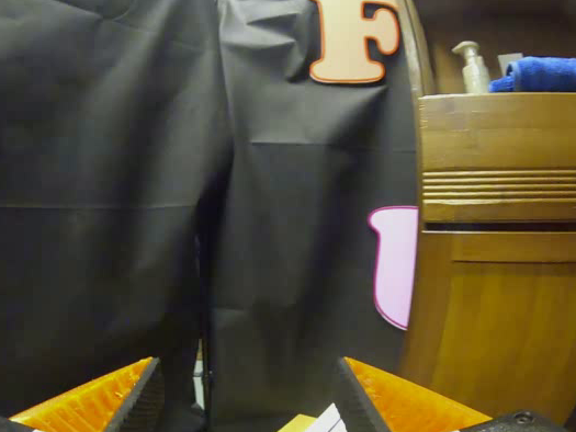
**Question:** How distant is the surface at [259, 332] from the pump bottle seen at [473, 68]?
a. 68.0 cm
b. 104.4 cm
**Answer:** a

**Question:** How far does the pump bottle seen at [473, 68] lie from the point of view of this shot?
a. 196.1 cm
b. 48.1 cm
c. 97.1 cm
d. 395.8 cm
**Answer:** b

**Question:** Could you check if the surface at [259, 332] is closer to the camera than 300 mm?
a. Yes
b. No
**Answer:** b

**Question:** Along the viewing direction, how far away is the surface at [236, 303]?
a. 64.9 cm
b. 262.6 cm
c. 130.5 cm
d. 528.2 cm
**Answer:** a

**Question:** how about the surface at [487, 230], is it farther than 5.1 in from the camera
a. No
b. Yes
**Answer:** b

